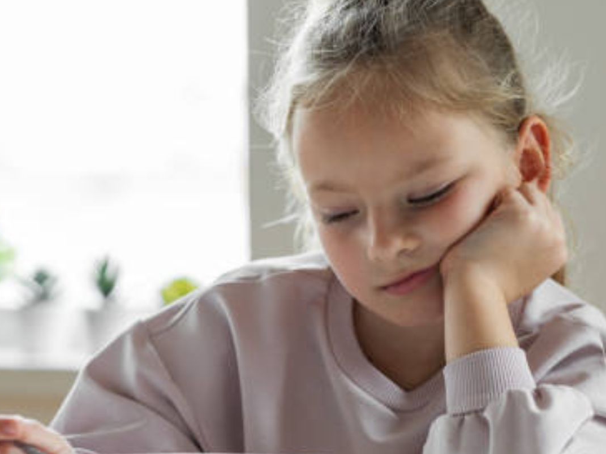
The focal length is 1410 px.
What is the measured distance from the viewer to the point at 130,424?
1.20 m

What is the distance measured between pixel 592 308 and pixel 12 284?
4.88 ft

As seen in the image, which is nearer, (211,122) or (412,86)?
(412,86)

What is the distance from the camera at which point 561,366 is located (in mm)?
1176

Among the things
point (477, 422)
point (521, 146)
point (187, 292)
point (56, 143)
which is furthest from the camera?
point (56, 143)

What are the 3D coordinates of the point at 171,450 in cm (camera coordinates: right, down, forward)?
(-11, 19, 121)

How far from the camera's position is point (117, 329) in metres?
2.25

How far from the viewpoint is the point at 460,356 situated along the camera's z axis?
1.08 metres

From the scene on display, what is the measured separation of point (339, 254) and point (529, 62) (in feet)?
2.48

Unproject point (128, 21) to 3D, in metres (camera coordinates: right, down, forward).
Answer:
(-0.30, -0.35, 2.38)

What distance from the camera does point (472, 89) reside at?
119 cm

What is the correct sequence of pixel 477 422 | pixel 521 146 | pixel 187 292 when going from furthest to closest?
pixel 187 292
pixel 521 146
pixel 477 422

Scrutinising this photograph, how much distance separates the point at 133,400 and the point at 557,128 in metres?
0.51

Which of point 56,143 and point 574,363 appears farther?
point 56,143

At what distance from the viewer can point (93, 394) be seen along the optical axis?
4.02 feet

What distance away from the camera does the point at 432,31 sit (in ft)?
3.94

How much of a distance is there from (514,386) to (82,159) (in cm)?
151

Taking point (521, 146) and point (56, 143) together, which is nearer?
point (521, 146)

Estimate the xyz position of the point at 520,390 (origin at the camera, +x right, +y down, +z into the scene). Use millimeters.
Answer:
(159, 120, 1032)

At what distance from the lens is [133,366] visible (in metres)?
1.24

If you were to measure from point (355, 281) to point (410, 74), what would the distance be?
0.17 metres

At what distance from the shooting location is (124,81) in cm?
240

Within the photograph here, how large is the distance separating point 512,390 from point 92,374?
0.40 meters
